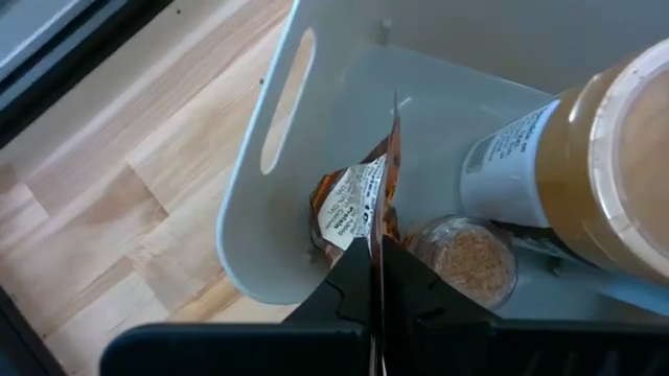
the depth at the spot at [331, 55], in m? 0.178 m
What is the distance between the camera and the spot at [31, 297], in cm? 19.2 cm
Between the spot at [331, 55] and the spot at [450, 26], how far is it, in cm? 6.8 cm
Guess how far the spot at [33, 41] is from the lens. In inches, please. 7.3 in
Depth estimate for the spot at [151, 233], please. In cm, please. 19.0 cm
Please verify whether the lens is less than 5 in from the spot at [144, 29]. no
